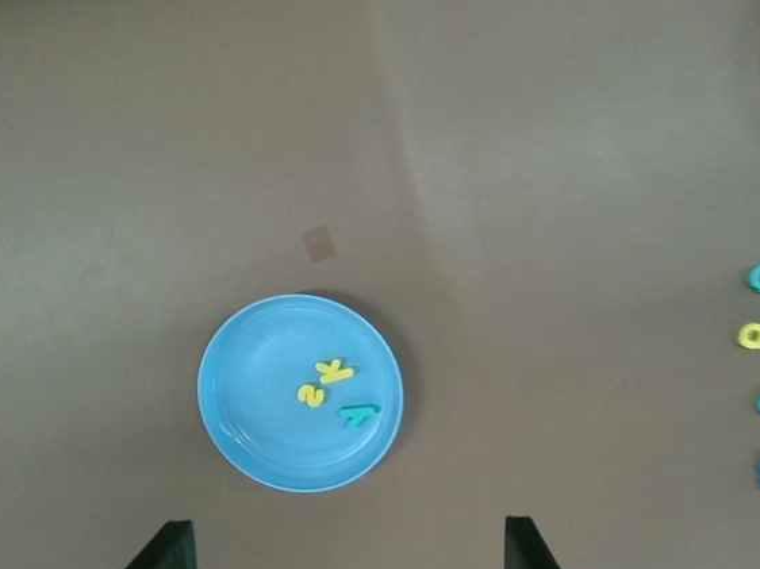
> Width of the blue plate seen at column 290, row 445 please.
Around 0.198 metres
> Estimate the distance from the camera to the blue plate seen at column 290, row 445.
Around 0.531 metres
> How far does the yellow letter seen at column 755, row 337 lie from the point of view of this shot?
Around 0.488 metres
